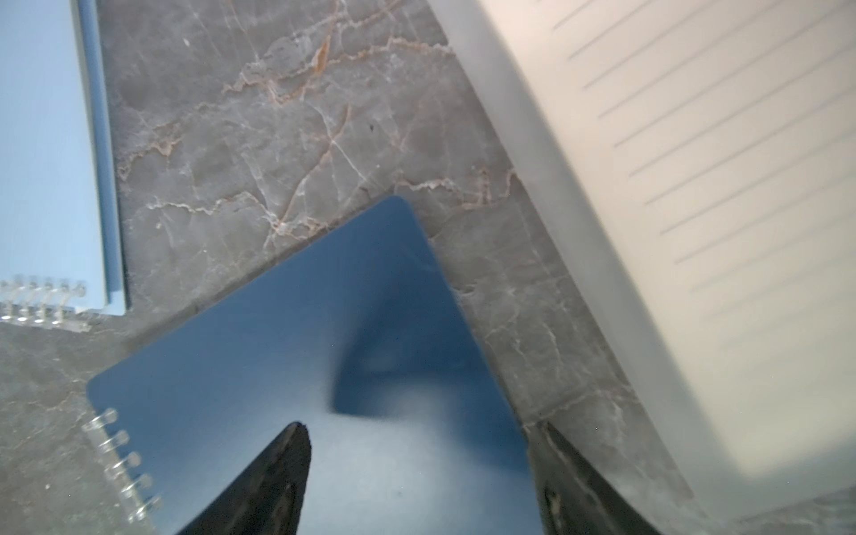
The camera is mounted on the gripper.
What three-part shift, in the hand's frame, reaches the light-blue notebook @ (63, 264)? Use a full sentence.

In gripper coordinates, the offset from the fingertips to the light-blue notebook @ (63, 264) is 147 millimetres left, 33 millimetres up and 47 millimetres forward.

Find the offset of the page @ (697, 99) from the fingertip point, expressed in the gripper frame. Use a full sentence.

The hand-frame displacement from the fingertips to the page @ (697, 99) is 69 millimetres right, 89 millimetres up and 22 millimetres forward.

